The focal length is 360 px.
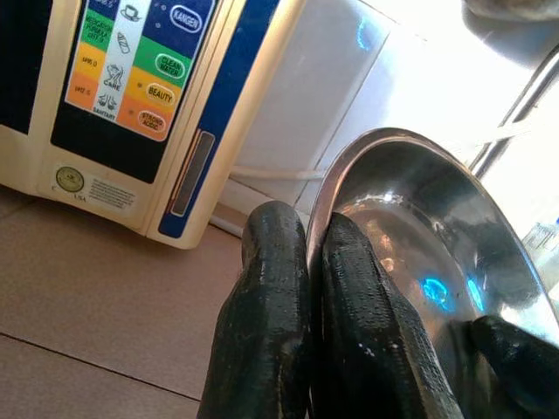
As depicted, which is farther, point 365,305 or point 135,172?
point 135,172

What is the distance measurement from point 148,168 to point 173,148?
24mm

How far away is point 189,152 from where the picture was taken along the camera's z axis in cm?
24.8

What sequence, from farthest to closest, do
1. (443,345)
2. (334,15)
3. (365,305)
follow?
1. (334,15)
2. (443,345)
3. (365,305)

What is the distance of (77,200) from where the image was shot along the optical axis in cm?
25.6

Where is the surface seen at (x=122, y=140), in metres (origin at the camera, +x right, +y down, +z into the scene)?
(-0.106, -0.047, 0.239)

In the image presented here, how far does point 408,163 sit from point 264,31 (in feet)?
0.415

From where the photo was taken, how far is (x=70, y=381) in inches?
7.14

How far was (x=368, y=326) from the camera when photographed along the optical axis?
59 mm

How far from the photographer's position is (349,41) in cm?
38.8

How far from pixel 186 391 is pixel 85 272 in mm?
110

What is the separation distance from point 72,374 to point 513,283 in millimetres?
242

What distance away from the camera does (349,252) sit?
0.076m

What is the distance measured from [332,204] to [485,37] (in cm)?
41.7

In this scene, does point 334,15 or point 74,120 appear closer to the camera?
point 74,120

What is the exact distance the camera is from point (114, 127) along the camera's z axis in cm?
23.6

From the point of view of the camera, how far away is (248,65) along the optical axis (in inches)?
8.99

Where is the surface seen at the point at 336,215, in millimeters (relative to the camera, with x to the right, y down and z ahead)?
(16, 2, 95)

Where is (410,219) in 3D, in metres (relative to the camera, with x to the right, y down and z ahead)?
(0.070, 0.005, 0.187)

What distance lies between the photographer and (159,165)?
0.249 metres

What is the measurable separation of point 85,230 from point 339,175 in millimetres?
249

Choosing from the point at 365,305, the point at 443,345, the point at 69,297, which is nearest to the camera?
the point at 365,305

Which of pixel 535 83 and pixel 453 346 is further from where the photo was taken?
pixel 535 83
